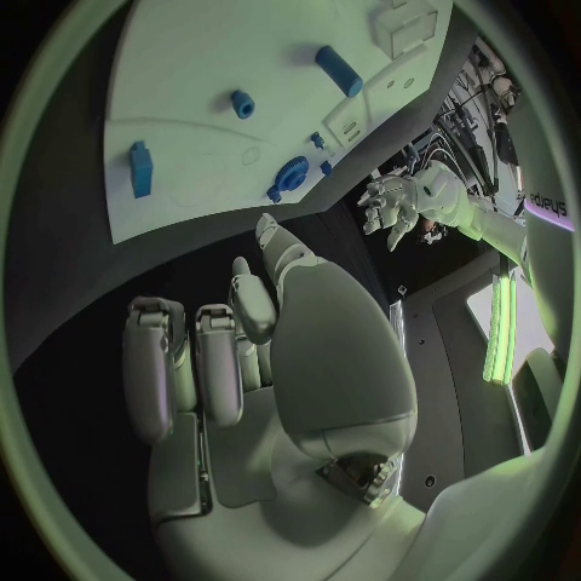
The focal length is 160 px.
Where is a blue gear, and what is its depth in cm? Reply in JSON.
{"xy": [293, 172], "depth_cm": 22.5}
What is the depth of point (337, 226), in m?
1.74
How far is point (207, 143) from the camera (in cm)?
10.8
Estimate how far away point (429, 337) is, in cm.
161.1
